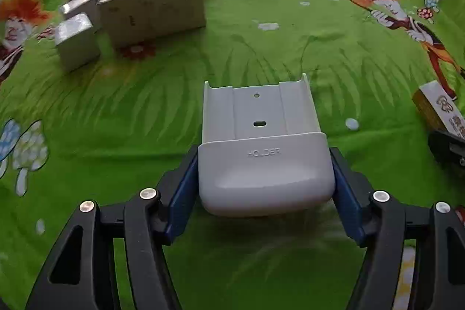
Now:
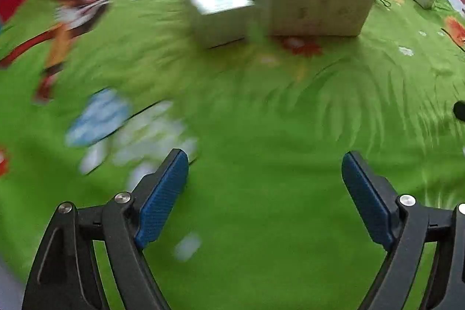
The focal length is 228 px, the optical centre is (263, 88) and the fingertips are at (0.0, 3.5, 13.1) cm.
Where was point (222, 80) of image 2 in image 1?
[71, 96]
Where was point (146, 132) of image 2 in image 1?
[26, 145]
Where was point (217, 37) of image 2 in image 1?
[73, 61]
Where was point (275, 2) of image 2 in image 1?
[104, 18]
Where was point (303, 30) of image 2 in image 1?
[141, 35]
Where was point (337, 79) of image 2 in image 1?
[162, 75]
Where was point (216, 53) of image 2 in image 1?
[75, 74]
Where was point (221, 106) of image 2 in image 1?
[66, 117]
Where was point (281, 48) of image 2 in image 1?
[121, 58]
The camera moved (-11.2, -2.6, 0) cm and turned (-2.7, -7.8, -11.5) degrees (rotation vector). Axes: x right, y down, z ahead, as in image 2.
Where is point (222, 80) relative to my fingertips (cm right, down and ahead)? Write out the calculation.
Match in image 1: (71, 96)
Lens distortion: too large to triangulate
Estimated depth ≈ 16.5 cm
Right of the camera = (x − centre x) × depth ÷ focal length = (222 − 263) × 16.5 ÷ 228 = -3.0 cm
Down from the camera = (y − centre y) × depth ÷ focal length = (80 − 88) × 16.5 ÷ 228 = -0.6 cm
Offset = (right, down, depth) − fingertips = (-3.0, -0.6, 16.5) − (0.0, 3.5, 13.1) = (-3.0, -4.1, 3.4) cm
Between the fingers? no
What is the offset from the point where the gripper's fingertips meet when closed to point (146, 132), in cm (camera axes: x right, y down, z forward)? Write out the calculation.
Match in image 1: (26, 145)
Lens distortion: too large to triangulate
Estimated depth ≈ 13.2 cm
Right of the camera ≈ -7.6 cm
Down from the camera ≈ 2.9 cm
Offset = (right, down, depth) − fingertips = (-7.6, 2.9, 13.2) − (0.0, 3.5, 13.1) = (-7.6, -0.6, 0.1) cm
Between the fingers? no
